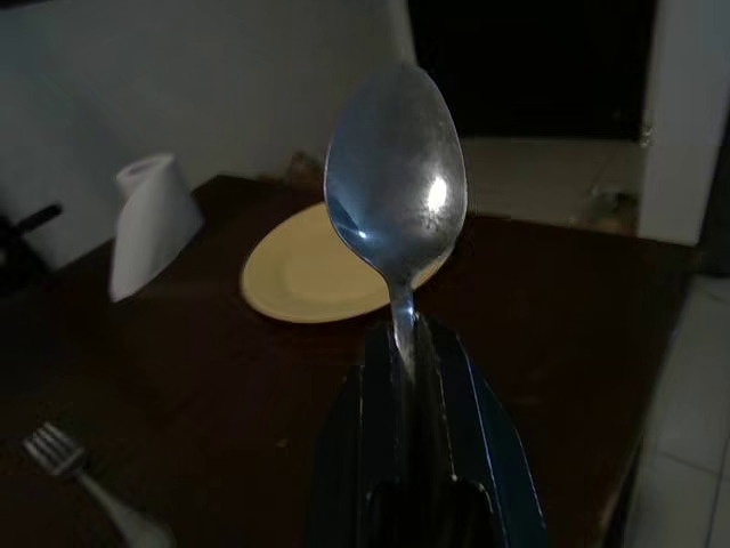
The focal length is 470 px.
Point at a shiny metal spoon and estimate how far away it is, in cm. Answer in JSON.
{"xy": [394, 170], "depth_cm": 11.9}
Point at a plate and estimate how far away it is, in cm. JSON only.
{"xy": [302, 276], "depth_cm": 47.5}
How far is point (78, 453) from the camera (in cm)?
37.1
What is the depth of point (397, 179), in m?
0.118
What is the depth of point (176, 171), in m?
0.577
